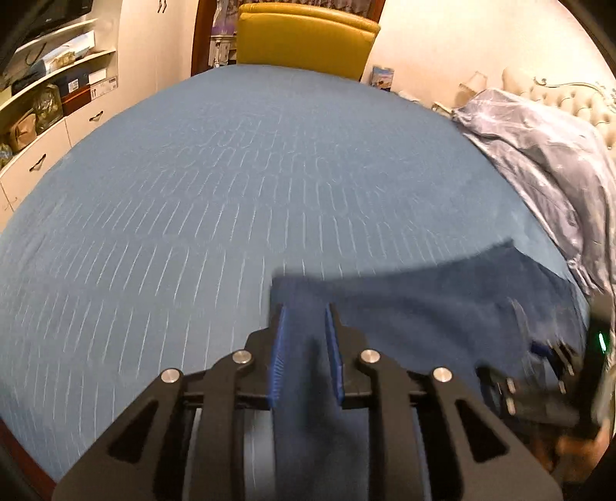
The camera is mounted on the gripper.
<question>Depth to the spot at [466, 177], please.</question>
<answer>47.6 centimeters</answer>
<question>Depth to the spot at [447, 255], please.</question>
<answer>24.9 centimeters</answer>
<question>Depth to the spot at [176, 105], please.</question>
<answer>41.1 centimeters</answer>
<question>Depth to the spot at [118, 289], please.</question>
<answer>14.2 centimeters</answer>
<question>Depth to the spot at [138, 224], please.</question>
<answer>18.7 centimeters</answer>
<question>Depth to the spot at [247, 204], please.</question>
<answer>23.2 centimeters</answer>
